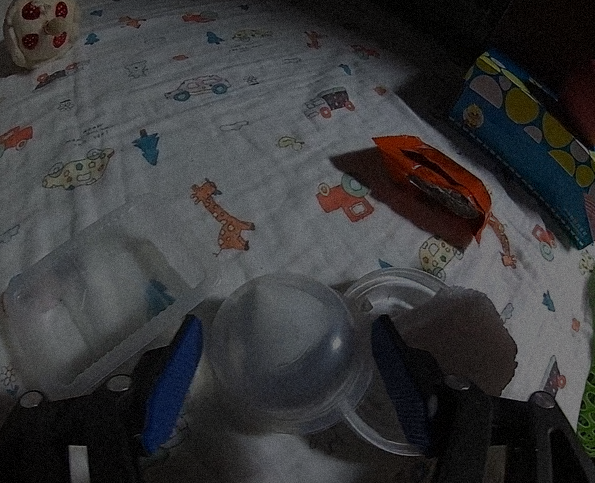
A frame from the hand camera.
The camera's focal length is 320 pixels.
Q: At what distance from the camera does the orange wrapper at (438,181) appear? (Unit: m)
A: around 0.192 m
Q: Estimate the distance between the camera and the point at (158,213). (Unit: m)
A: around 0.161 m
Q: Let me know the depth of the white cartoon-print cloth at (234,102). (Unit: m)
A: around 0.222 m
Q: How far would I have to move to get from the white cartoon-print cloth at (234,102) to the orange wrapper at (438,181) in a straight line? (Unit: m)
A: around 0.156 m
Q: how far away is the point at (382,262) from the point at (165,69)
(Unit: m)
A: around 0.227 m
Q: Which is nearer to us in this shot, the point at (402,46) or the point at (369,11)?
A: the point at (402,46)
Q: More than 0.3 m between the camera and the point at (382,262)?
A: no
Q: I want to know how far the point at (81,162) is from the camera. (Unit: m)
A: around 0.163 m
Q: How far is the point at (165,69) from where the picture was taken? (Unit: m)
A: around 0.227 m
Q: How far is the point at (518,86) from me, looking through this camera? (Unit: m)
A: around 0.215 m
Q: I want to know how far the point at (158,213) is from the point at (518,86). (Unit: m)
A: around 0.306 m
